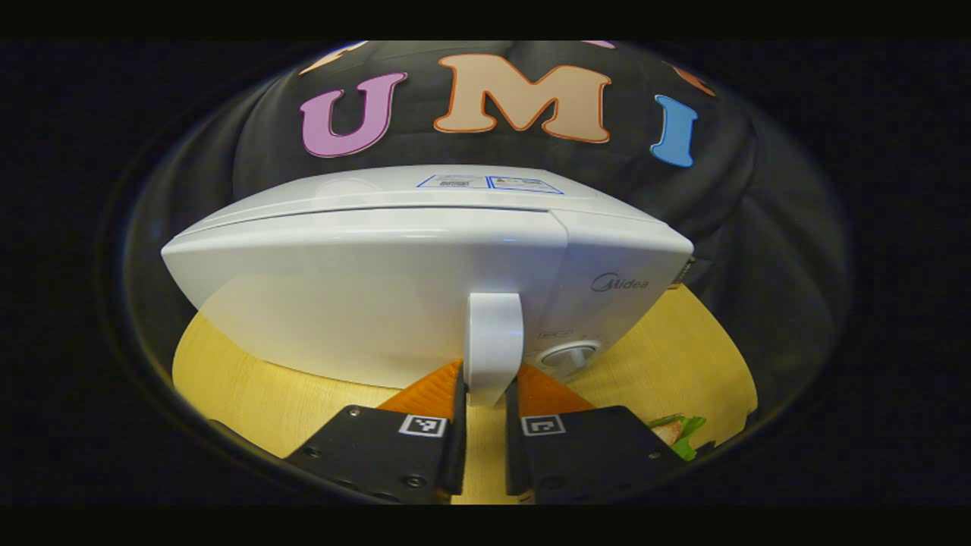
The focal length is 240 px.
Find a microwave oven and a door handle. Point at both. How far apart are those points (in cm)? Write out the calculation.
Microwave oven: at (394, 296), depth ≈ 11.5 cm
Door handle: at (493, 345), depth ≈ 10.0 cm
Gap across the image ≈ 5.4 cm
Depth gap = 11.5 − 10.0 = 1.5 cm
Distance = √(gap across the image² + depth gap²) = √(5.4² + 1.5²) = 5.6 cm
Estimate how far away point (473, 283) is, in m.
0.11
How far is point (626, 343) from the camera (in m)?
0.32
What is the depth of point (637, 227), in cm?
10.7
